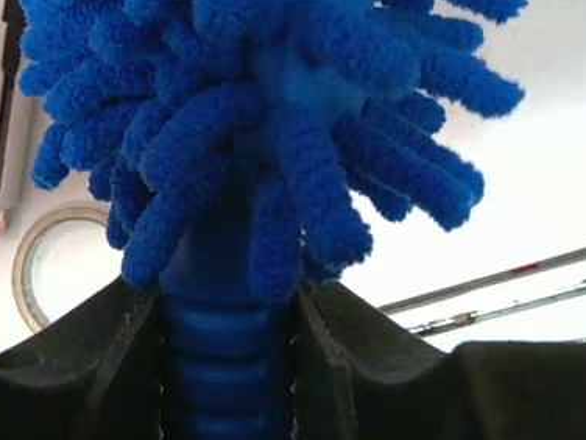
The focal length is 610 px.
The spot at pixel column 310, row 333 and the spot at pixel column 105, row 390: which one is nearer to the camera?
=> That would be the spot at pixel column 105, row 390.
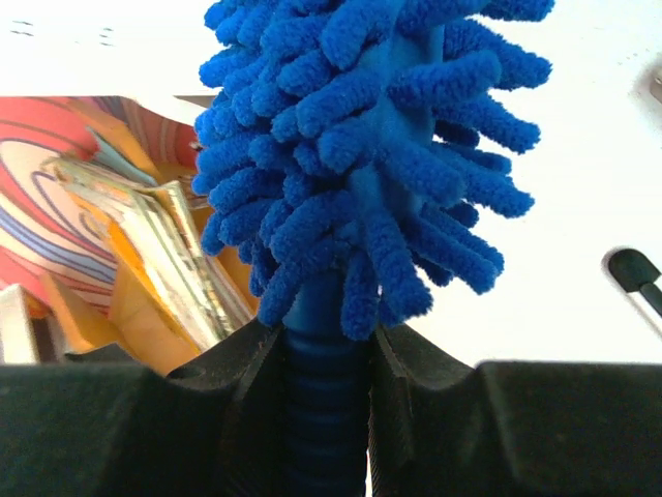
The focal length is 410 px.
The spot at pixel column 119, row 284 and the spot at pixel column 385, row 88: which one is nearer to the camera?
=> That would be the spot at pixel column 385, row 88.
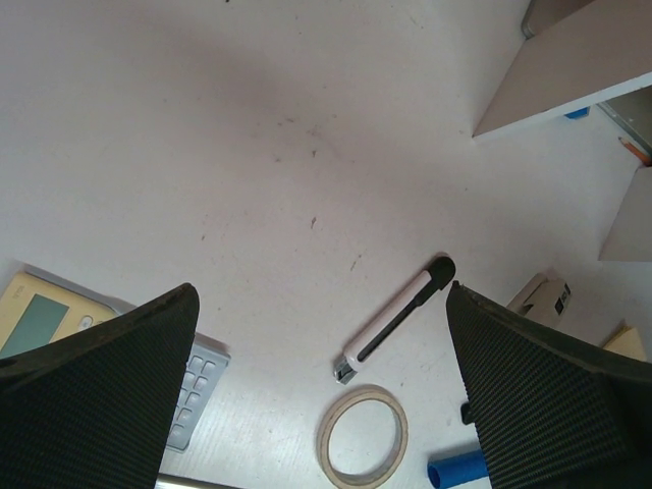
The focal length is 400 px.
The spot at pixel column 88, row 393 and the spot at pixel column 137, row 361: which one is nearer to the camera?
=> That would be the spot at pixel column 88, row 393.
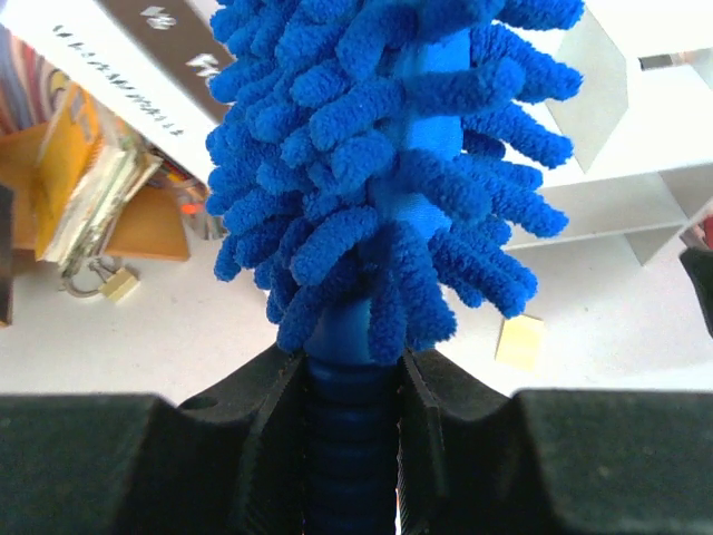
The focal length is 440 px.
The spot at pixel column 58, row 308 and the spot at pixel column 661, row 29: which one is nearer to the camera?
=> That would be the spot at pixel column 661, row 29.
